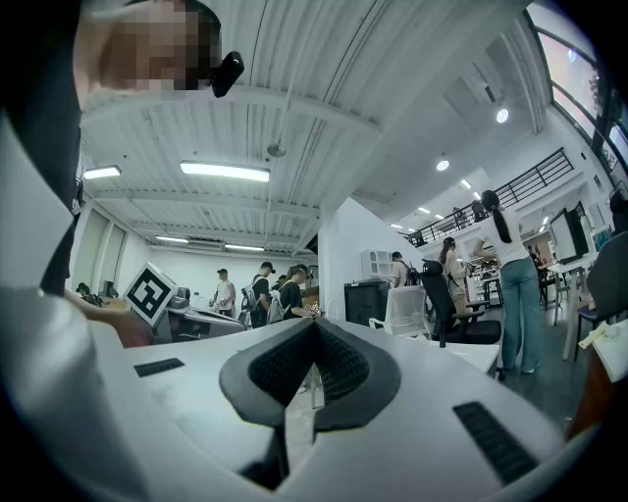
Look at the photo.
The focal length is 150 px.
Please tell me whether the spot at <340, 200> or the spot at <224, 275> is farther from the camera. the spot at <224, 275>
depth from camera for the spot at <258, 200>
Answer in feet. 9.0 feet
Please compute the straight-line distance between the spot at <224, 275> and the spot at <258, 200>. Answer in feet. 5.9 feet
